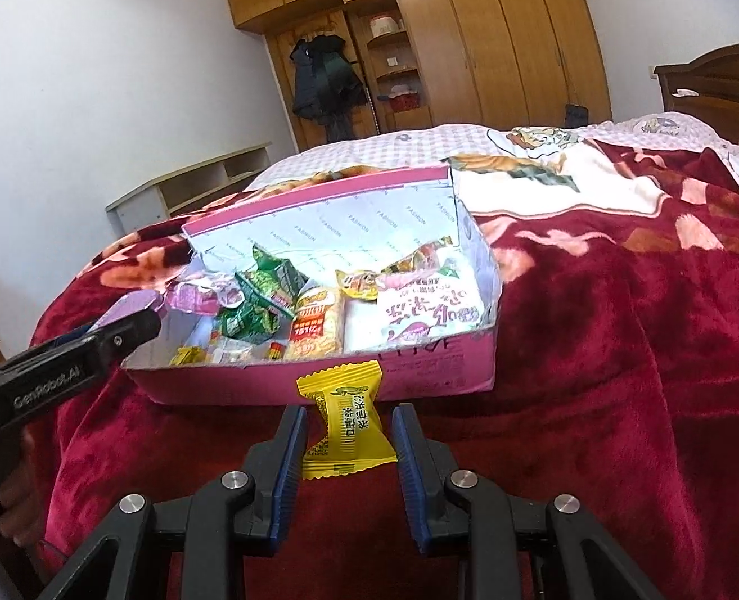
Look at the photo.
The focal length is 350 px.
In terms of distance to the camera, between the box at (424, 366) and the orange biscuit pack at (315, 324) the larger belongs to the orange biscuit pack.
Of the green packet at (261, 302) and the yellow candy wrapper at (346, 425), nearest the camera position is the yellow candy wrapper.
In this image, the depth of the surface at (352, 35) is roughly 2.60 m.
The distance from the camera to the surface at (374, 28) minus the distance to the surface at (133, 96) comes out to 0.99 m.
Ranking the surface at (228, 191) and the surface at (623, 170) by depth, the farther comes out as the surface at (228, 191).
